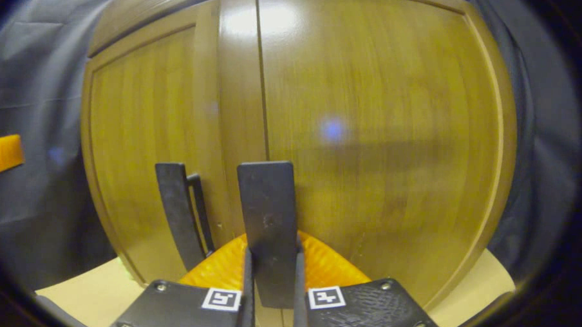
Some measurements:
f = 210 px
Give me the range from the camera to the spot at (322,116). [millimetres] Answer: 147
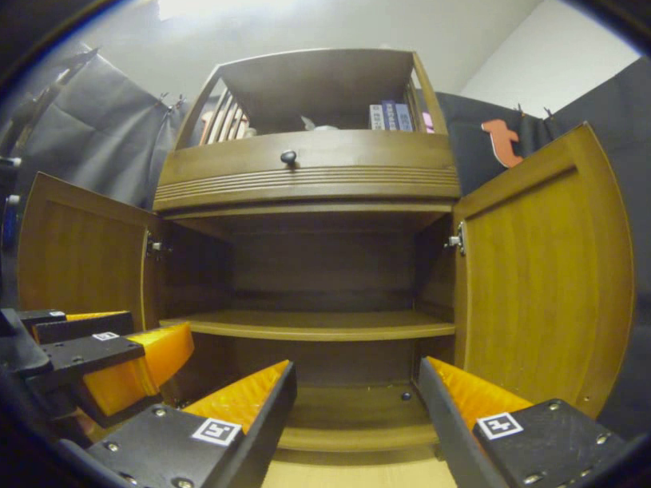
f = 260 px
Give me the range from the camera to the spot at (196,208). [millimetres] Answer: 429
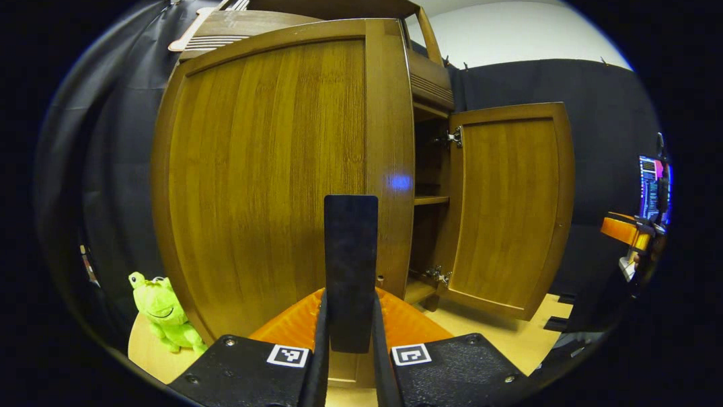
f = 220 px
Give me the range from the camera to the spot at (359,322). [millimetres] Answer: 111
